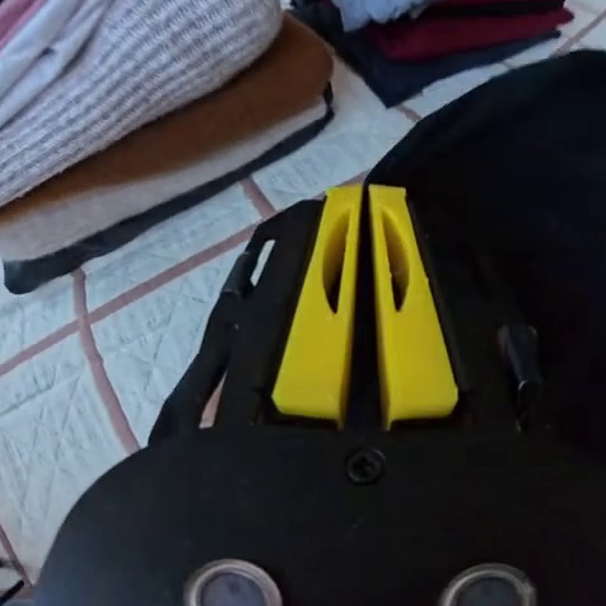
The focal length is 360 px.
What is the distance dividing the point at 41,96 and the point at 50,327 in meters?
0.250

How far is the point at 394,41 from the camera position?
0.364 m

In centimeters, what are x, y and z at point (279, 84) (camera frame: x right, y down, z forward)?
(-2.9, -21.2, 30.7)

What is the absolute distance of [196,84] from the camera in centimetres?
25.3

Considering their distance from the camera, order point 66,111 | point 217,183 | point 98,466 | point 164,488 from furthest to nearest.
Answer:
point 217,183 > point 98,466 > point 66,111 > point 164,488

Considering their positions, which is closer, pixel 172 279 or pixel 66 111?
pixel 66 111

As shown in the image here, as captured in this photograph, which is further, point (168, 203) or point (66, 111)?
point (168, 203)

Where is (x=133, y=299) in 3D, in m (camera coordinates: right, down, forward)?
(-0.177, 0.005, 0.359)

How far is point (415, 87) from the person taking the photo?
15.80 inches

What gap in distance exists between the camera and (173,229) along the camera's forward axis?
38.0 centimetres

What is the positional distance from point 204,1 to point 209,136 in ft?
0.437

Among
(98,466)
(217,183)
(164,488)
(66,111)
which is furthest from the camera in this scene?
(217,183)

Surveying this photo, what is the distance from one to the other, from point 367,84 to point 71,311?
47.7 cm

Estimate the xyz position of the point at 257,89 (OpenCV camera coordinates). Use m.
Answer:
(-0.049, -0.201, 0.301)

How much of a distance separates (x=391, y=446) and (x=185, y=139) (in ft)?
1.062

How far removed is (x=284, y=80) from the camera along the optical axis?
1.004 ft

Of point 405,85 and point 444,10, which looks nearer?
point 444,10

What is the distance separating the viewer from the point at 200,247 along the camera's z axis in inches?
14.52

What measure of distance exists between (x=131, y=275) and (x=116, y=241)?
4.4 cm

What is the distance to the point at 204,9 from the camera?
0.198 metres

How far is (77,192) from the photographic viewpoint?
28.6 cm

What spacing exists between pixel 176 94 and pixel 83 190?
126 mm

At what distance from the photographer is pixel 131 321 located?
0.351 m
